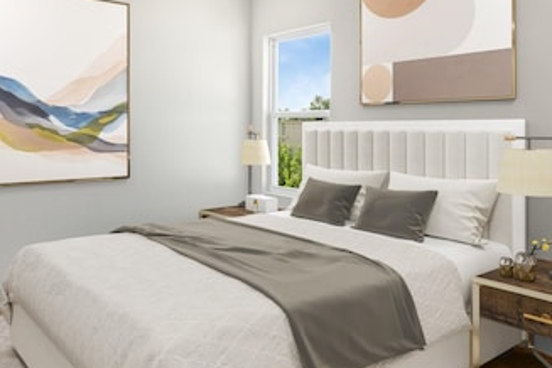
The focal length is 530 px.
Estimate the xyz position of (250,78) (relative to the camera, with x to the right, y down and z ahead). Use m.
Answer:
(-0.26, -1.08, 5.25)

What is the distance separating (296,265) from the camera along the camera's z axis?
2517mm

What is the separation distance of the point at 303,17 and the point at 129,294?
324cm

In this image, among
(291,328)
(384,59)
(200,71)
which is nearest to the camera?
(291,328)

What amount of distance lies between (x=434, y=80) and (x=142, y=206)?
2.63 metres

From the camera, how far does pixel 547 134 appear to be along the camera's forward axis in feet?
10.3

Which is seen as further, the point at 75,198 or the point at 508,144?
the point at 75,198

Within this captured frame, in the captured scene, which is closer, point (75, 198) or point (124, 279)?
point (124, 279)

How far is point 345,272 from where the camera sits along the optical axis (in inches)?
94.5

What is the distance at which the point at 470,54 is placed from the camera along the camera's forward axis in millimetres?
3427

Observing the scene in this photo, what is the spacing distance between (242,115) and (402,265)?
9.90ft

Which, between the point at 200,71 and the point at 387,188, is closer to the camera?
the point at 387,188

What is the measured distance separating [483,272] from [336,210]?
98cm

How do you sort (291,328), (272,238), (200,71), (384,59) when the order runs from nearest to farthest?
(291,328) < (272,238) < (384,59) < (200,71)

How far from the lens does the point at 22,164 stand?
3896 millimetres

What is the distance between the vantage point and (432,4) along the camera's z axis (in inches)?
141

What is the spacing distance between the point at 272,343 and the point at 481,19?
8.31 ft

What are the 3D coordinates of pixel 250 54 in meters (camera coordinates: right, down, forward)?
(-0.26, -1.31, 5.22)

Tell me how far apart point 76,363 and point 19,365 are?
1111 millimetres

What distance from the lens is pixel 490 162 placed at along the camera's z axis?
322 centimetres

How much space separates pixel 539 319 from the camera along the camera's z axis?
255 cm

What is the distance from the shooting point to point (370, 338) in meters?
2.22

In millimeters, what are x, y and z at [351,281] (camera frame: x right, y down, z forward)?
(320, 405, 2323)
